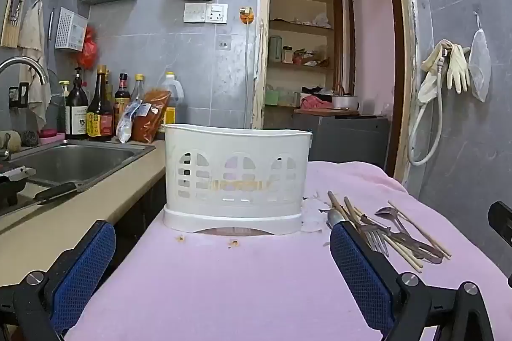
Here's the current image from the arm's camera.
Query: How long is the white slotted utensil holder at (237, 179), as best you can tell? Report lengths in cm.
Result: 17.7
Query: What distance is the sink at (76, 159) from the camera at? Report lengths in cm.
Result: 76.6
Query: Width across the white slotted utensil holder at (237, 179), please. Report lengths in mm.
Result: 117
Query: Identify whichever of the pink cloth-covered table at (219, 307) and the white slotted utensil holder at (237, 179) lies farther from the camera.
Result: white slotted utensil holder
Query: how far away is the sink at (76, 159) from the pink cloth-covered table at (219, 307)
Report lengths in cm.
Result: 75.6
